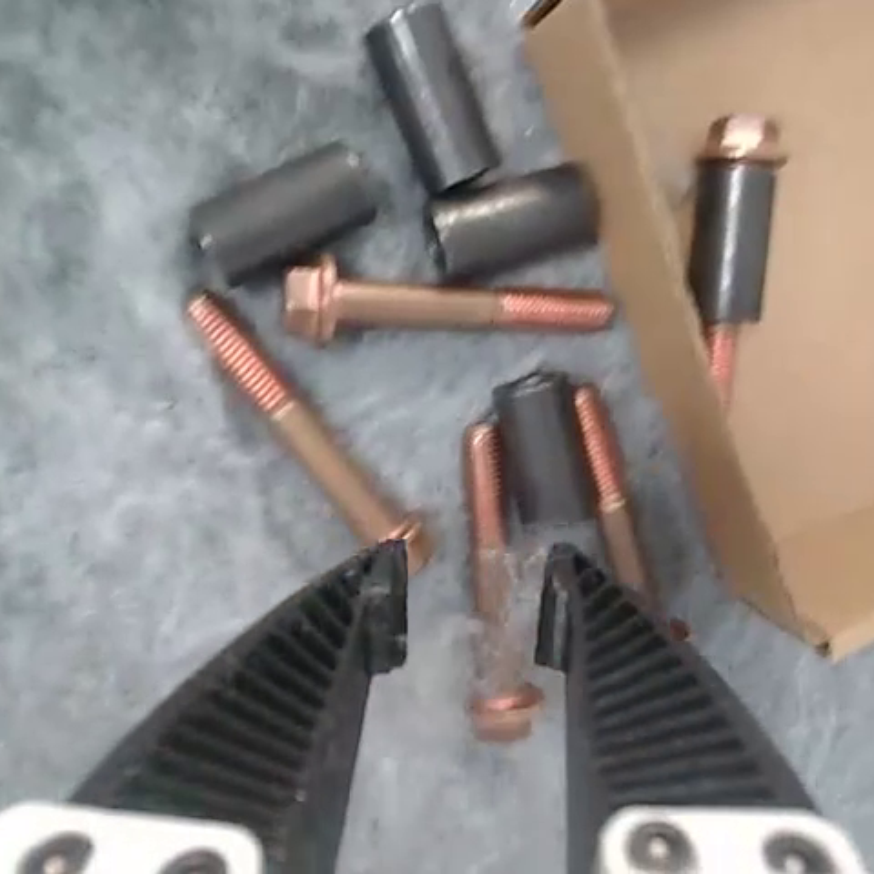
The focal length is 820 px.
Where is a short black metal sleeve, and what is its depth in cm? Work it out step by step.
Location: (416, 55)
Edges: (392, 111), (470, 81)
Apparent size = √((470 − 392)² + (111 − 81)²) = 84 px
Actual size ≈ 1.9 cm
Distance = focal length × actual size ÷ apparent size = 820 × 1.9 ÷ 84 = 18.5 cm
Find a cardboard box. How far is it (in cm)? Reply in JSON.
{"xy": [873, 477], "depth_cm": 23.9}
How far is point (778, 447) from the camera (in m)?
0.229
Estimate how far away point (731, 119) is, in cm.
20.3
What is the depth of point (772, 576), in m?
0.198
